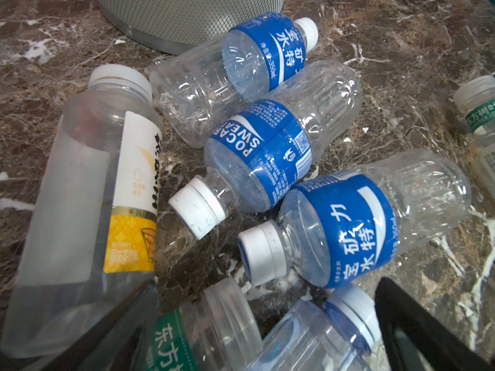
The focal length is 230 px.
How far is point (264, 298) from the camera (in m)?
0.160
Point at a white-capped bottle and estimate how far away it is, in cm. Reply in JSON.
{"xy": [206, 83], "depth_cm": 15.6}
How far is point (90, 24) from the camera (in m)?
0.228
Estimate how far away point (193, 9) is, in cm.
19.5
